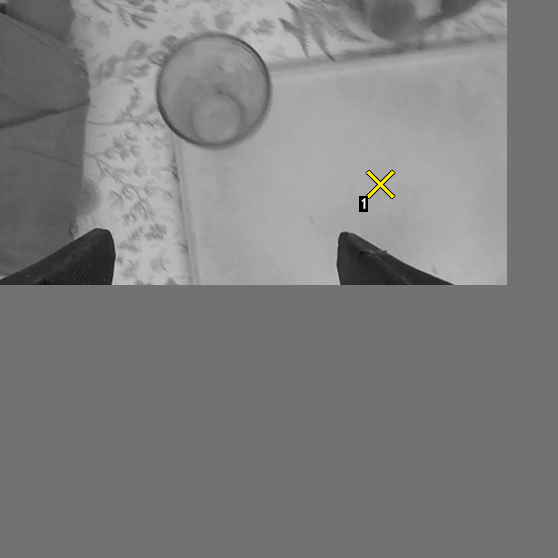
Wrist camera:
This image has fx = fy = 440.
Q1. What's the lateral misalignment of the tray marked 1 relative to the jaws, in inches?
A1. 6.4 in to the right

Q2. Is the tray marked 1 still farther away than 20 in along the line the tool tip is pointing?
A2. no

